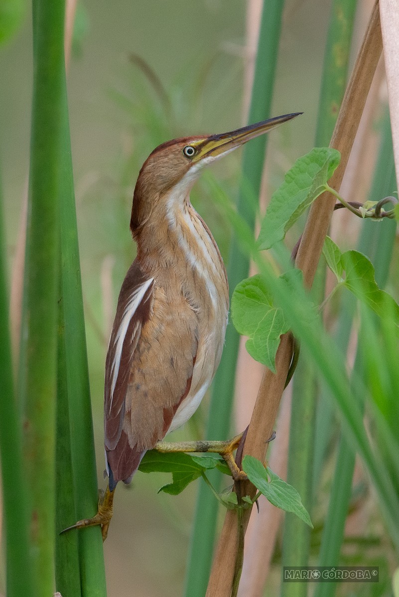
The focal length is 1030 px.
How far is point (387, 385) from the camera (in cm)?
30.7
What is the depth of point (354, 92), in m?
0.414
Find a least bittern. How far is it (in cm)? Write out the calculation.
Location: (165, 313)
Endpoints: (105, 534), (198, 137)
Size in the image = √((198 - 105)² + (534 - 137)²) = 408 px
Real size ≈ 22.0 cm
Depth = focal length · real size / size in the image = 1030 · 22.0 / 408 = 55.5 cm
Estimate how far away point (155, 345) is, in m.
0.537
